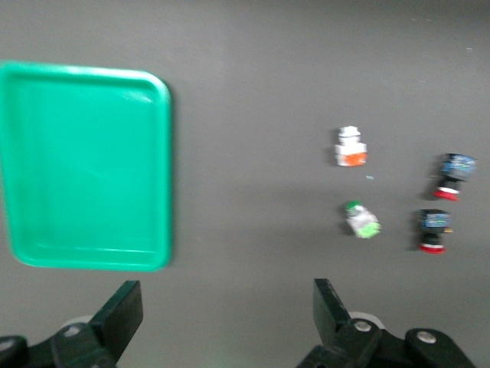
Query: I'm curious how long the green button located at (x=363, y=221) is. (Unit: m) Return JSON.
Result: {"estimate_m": 0.073}
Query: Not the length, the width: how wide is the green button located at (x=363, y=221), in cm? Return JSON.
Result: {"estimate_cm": 4.3}
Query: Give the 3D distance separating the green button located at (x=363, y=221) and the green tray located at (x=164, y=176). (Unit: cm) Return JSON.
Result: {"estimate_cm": 34.2}
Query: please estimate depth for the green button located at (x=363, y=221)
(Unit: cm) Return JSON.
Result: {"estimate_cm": 50.9}
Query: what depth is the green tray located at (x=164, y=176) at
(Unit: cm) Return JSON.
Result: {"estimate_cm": 48.0}
